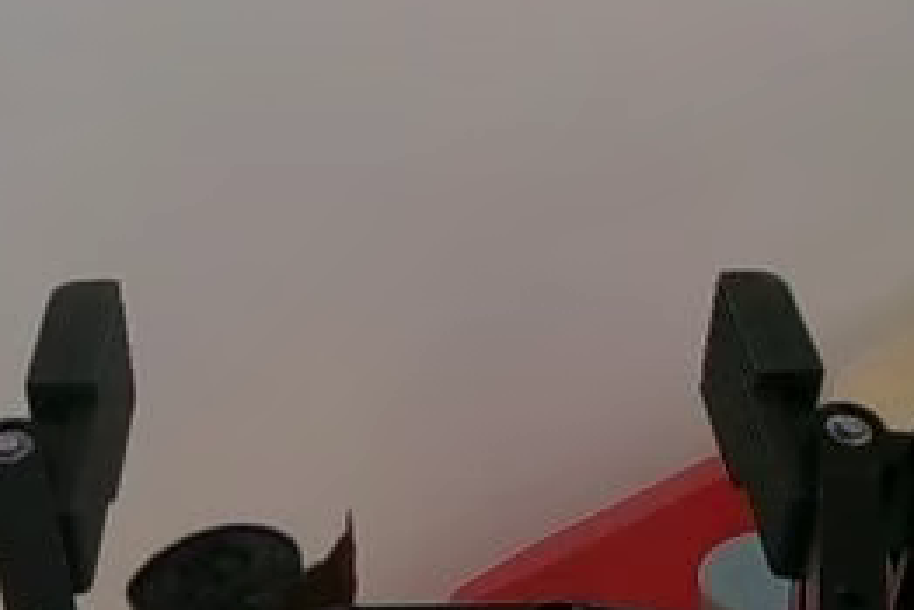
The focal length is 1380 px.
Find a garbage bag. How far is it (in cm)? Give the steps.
Position in the image: (221, 580)
Edge pixels: (129, 604), (355, 545)
Size in the image = √((355 - 129)² + (604 - 545)²) = 234 px
True size ≈ 6.1 cm
Distance = focal length × true size / size in the image = 1380 × 6.1 / 234 = 36.0 cm
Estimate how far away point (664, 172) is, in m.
0.61
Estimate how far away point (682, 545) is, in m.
0.54
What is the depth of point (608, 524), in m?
0.54
